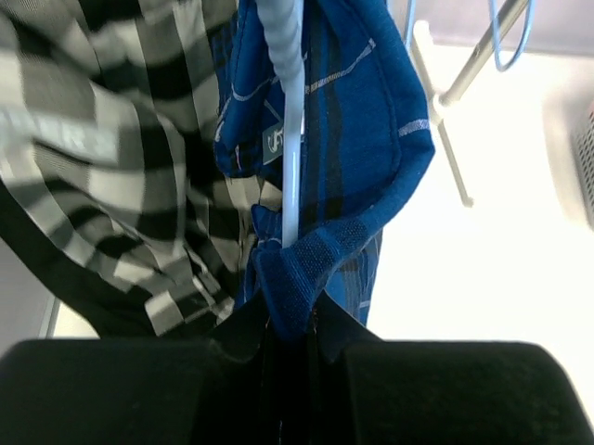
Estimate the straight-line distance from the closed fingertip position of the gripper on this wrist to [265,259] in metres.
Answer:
0.058

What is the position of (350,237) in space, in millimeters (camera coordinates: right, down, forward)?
(14, 3, 95)

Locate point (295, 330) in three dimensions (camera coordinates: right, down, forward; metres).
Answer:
(-0.001, 0.024, 0.085)

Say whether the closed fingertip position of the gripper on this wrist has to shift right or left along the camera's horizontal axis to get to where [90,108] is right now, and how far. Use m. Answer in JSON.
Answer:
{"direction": "left", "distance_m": 0.129}

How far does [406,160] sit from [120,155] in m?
0.218

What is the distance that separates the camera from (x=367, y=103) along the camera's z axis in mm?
116

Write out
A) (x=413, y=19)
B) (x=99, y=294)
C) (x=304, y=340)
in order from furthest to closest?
(x=413, y=19), (x=99, y=294), (x=304, y=340)

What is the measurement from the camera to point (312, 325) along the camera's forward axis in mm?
85

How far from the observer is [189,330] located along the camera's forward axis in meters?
0.444

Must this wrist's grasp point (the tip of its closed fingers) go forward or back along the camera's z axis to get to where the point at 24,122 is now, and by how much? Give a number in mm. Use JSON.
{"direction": "forward", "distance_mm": 66}

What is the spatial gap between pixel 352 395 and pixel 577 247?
26.70 inches

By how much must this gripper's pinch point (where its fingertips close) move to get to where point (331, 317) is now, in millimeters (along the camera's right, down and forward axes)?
(10, 3, -60)

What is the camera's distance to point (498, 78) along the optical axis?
662mm

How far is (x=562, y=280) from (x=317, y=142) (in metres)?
0.574

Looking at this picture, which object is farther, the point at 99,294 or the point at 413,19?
the point at 413,19

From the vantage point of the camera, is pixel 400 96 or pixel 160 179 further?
pixel 160 179

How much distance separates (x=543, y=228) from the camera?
0.562 meters

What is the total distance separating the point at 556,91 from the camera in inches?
26.14

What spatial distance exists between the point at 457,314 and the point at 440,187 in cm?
19.6

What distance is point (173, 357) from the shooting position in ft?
0.109

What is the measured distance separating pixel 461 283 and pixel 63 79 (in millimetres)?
513

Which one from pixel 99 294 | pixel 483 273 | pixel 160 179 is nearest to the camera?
pixel 160 179

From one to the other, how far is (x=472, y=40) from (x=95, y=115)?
72.3cm

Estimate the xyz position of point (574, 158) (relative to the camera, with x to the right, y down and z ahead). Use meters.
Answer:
(0.471, -0.116, 0.612)

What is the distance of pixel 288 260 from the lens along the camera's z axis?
0.092 metres

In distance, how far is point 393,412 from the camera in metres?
0.030
